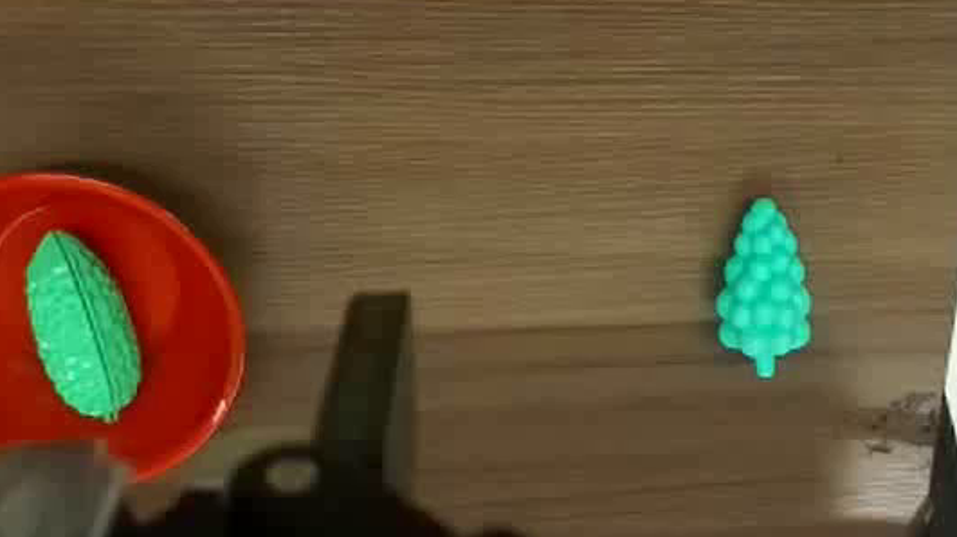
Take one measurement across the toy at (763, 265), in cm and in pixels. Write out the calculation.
True size ≈ 8.6 cm
Edge pixels: (763, 199), (763, 377)
Size in the image = 377 - 199 = 178 px
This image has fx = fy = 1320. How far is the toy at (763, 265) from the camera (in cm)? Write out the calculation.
Distance = focal length * true size / size in the image = 1320 * 8.6 / 178 = 63.8 cm
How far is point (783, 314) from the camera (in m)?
0.618
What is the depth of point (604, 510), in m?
0.698
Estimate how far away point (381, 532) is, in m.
0.109
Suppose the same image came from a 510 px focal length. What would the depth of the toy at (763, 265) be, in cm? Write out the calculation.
Distance = focal length * true size / size in the image = 510 * 8.6 / 178 = 24.6 cm
